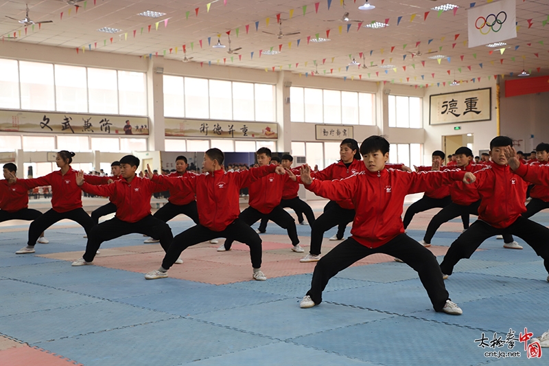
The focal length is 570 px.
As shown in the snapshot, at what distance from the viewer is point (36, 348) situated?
3.90m

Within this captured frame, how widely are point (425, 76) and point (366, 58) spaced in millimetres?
5885

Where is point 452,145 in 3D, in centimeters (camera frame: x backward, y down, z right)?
(-3011, -200, 945)

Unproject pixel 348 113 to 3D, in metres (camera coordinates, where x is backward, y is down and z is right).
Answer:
(-27.92, -3.41, 3.67)

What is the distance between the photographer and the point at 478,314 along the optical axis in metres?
4.45

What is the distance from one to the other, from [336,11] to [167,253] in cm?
1099

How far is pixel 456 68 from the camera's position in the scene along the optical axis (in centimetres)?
2456

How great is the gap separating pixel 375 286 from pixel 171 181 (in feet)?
8.45

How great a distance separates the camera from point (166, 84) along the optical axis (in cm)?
2194

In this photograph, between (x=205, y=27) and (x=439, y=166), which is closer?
(x=439, y=166)

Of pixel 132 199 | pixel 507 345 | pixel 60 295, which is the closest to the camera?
pixel 507 345

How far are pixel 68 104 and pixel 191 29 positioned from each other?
5595 millimetres

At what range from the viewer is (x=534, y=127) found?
91.0 ft

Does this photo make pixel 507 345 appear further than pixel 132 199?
No

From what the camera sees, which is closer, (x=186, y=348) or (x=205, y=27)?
(x=186, y=348)

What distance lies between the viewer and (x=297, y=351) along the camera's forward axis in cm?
370

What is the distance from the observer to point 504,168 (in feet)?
18.6

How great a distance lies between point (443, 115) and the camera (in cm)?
2997

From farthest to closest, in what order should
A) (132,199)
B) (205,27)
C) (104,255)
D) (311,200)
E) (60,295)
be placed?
1. (311,200)
2. (205,27)
3. (104,255)
4. (132,199)
5. (60,295)

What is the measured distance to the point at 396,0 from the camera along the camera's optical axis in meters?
14.6

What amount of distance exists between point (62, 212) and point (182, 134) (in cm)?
1334

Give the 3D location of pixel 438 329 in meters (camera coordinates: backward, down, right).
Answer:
(-4.09, 1.05, 1.18)

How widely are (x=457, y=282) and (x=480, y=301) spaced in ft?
2.96
